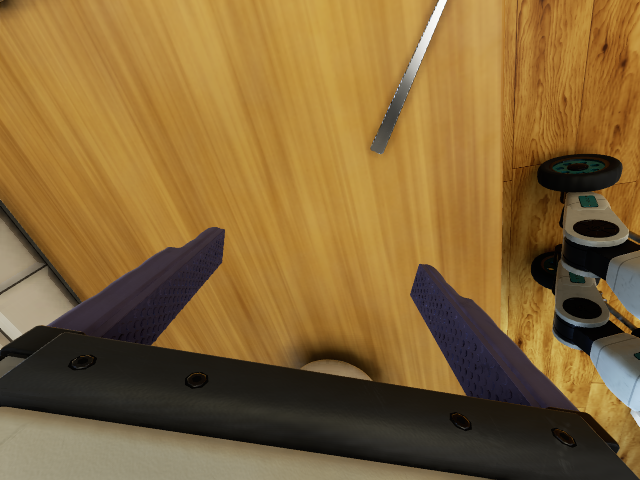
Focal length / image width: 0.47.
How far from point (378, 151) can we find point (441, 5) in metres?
0.118

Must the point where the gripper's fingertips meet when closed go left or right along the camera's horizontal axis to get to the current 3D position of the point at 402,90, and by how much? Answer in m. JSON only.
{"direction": "right", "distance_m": 0.071}

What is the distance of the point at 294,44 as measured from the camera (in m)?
0.270

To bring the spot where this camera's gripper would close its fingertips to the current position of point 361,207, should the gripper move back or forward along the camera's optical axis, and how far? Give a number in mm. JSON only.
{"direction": "forward", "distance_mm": 128}

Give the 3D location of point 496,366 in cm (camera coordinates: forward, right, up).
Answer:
(11.3, 6.4, -4.6)

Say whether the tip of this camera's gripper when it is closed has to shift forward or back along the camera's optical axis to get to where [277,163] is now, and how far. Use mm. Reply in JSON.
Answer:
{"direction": "forward", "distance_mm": 121}

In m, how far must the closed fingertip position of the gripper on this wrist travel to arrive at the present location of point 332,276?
0.188

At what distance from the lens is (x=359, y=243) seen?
14.14 inches

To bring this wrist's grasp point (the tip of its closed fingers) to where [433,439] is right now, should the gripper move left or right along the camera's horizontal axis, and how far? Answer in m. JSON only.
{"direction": "right", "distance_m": 0.023}

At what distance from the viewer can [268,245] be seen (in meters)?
0.388

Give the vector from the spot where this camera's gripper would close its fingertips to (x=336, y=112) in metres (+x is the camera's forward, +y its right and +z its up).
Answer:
(0.083, 0.015, 0.135)

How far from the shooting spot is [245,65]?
0.286m

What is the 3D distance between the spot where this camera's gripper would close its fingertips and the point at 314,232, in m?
0.158

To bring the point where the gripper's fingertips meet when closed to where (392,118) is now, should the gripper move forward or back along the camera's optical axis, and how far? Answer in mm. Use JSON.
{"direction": "forward", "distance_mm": 73}

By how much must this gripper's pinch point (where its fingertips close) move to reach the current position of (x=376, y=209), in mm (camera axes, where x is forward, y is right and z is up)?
(125, 60, 48)

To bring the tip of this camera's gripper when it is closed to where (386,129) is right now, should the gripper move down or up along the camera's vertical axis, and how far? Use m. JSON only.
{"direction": "up", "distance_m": 0.117}

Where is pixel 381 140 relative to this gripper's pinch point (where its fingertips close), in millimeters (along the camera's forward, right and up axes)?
(85, 58, 109)

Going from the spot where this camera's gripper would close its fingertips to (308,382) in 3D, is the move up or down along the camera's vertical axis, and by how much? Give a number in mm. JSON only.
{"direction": "down", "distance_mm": 18}
